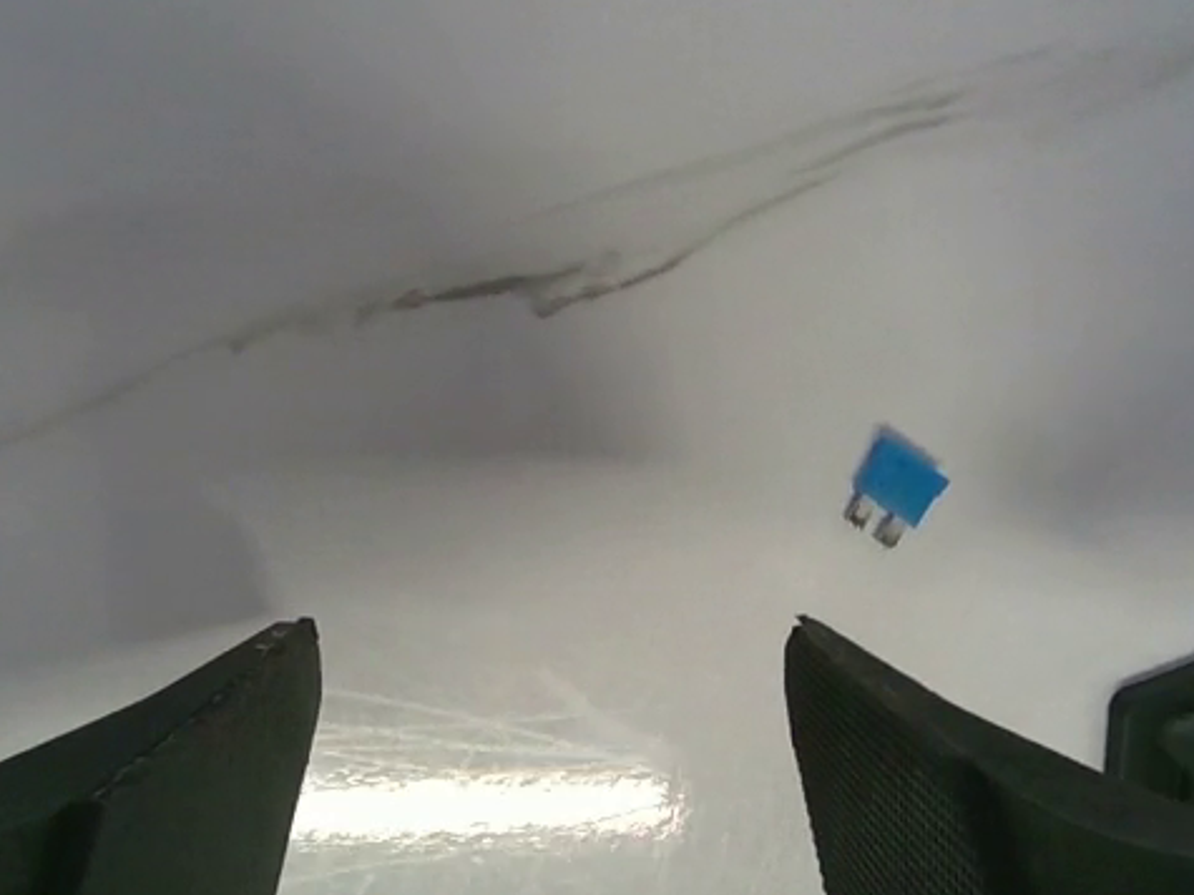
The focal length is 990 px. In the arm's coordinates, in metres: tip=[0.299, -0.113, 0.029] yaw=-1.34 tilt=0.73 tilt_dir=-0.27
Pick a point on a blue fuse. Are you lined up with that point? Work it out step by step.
Blue fuse: pixel (898, 478)
Where the gripper would land if it went straight down: (459, 585)
Error right in the picture ≈ 0.094 m
Error up in the picture ≈ 0.011 m
Picture right, in the arm's axes = (cos(yaw), sin(yaw)) = (cos(-1.34), sin(-1.34)) = (0.229, -0.973)
Picture up, in the arm's axes = (-sin(yaw), cos(yaw)) = (0.973, 0.229)
Move = error right × picture right + error up × picture up = 0.094 × (0.229, -0.973) + 0.011 × (0.973, 0.229) = (0.032, -0.089) m
Goal = tip + move = (0.299, -0.113) + (0.032, -0.089) = (0.331, -0.202) m
Length of the move = √(0.032² + (-0.089)²) = 0.095 m
Lined up (within 0.02 m)? 0.095 ≥ 0.02, so no
